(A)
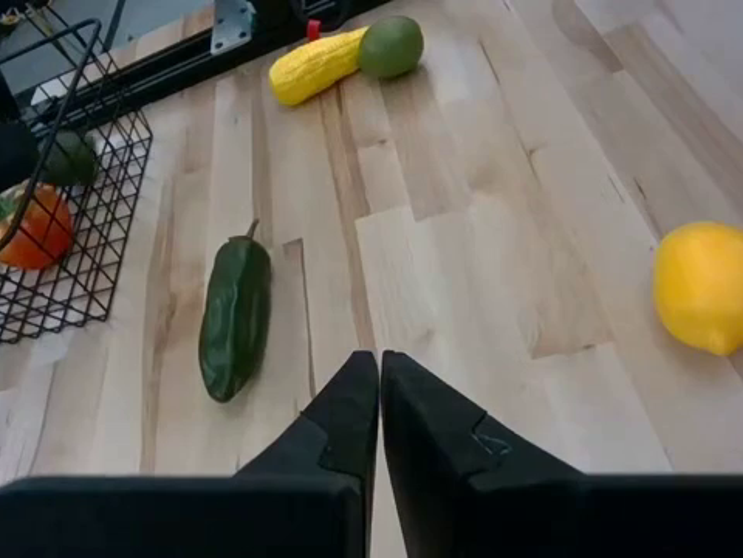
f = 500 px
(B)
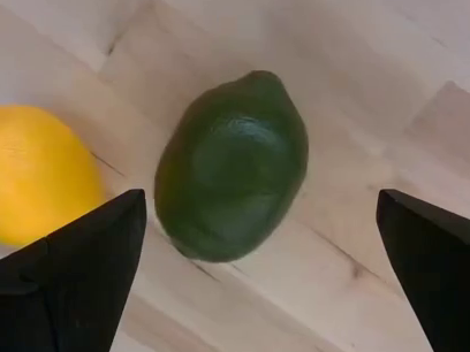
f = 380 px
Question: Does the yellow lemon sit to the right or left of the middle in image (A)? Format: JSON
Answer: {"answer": "right"}

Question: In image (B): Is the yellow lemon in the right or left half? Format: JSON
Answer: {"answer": "left"}

